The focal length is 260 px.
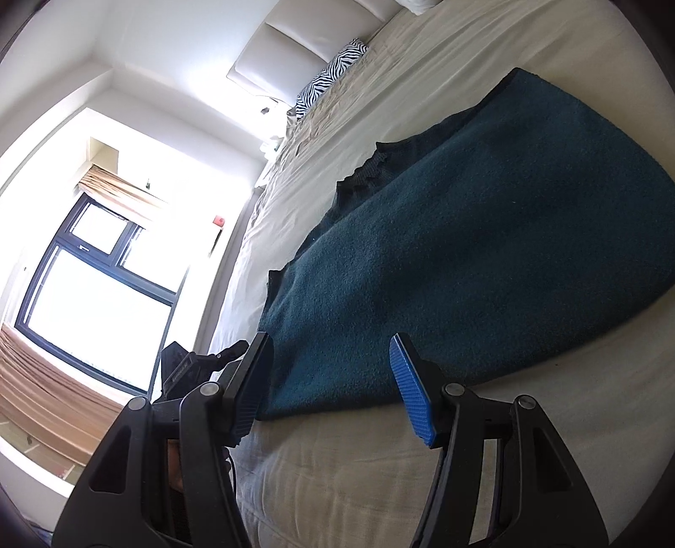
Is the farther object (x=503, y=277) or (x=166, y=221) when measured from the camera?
(x=166, y=221)

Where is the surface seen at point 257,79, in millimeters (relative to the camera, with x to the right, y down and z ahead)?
(-500, -1293, 1340)

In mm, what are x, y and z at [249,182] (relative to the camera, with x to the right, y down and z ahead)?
(-699, -749, 2033)

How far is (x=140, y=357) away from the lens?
1.747 m

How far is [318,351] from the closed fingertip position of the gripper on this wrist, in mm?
130

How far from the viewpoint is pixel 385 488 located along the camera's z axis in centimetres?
12.8

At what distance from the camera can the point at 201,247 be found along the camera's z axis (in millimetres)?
2440

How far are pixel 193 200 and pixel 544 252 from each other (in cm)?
263.9

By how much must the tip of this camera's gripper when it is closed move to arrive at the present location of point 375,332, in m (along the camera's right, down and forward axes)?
(0.034, 0.013, 0.072)

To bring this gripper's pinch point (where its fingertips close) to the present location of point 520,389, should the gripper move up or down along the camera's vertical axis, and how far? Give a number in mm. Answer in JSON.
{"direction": "down", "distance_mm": 26}

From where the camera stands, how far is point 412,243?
0.655 feet

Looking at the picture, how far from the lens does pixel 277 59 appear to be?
1196 millimetres

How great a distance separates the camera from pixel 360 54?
934 mm

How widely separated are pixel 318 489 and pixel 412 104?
49.7 centimetres

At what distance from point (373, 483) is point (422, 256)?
17.4 cm

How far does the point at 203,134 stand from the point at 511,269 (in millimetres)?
2446

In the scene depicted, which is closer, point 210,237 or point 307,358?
point 307,358

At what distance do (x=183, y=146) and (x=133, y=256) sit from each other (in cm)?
119.6

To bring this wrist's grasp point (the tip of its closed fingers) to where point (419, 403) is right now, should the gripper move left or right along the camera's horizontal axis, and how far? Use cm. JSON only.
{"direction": "right", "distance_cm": 2.8}

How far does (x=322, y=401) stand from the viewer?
8.44 inches

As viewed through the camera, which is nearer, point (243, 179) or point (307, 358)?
point (307, 358)

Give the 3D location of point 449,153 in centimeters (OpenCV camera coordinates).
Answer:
(10.9, -10.9, 20.5)

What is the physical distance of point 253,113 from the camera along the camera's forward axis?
172.8 centimetres

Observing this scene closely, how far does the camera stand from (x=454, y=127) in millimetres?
218

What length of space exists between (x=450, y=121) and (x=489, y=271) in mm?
186

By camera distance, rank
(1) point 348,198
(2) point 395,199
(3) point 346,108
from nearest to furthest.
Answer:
(2) point 395,199, (1) point 348,198, (3) point 346,108

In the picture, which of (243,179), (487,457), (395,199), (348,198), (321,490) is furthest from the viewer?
(243,179)
